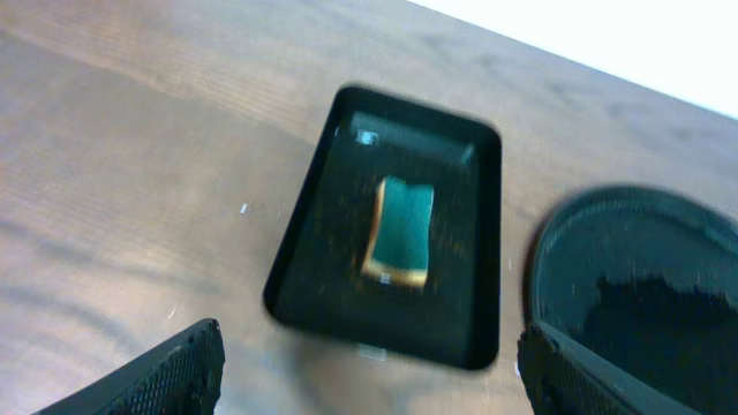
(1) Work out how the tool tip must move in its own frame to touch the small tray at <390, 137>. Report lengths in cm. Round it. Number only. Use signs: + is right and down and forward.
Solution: [+2, +4, +35]
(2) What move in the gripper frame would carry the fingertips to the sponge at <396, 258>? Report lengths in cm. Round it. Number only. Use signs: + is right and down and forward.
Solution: [+2, +11, +20]
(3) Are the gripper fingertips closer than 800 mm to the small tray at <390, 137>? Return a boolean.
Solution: True
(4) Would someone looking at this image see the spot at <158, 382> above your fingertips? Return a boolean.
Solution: False
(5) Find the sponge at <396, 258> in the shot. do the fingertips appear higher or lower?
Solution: Lower
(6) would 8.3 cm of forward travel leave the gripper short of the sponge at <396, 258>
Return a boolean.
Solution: True
